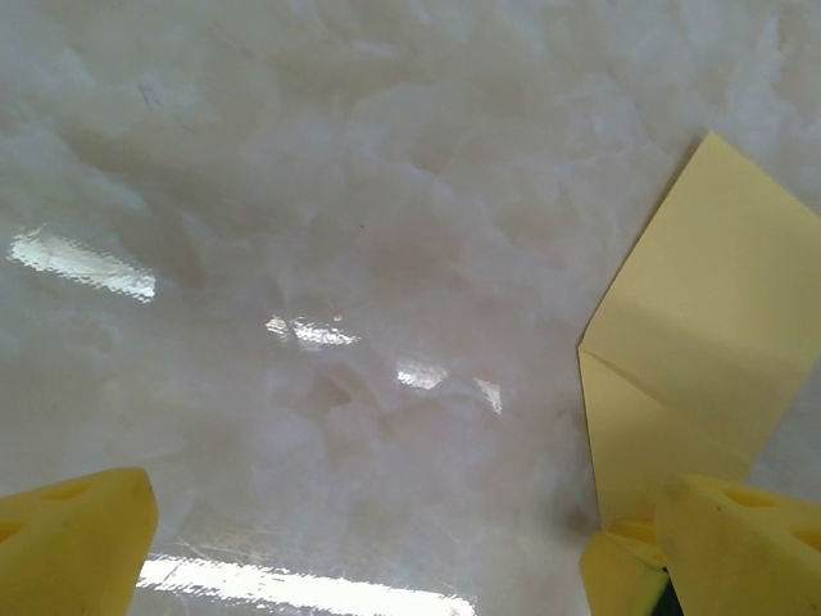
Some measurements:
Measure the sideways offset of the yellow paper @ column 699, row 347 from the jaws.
Approximately 12.2cm to the right.
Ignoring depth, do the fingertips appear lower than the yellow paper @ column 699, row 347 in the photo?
Yes.
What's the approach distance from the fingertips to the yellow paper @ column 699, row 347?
Approximately 11.2cm.
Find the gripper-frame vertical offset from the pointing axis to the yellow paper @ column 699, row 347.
Go 3.2cm down.
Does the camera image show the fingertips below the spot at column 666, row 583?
No.
